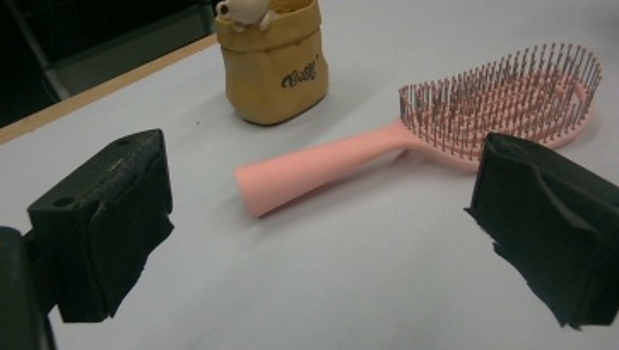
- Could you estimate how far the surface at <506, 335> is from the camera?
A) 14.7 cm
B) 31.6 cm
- A
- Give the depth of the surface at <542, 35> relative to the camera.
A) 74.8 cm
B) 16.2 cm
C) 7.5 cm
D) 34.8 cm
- D
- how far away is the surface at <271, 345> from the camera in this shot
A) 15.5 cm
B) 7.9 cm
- A
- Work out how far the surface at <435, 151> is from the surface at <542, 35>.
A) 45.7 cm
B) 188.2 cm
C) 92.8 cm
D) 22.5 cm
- D
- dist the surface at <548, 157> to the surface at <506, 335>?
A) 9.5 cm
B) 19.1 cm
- A
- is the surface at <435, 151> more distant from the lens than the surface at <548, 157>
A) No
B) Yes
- B
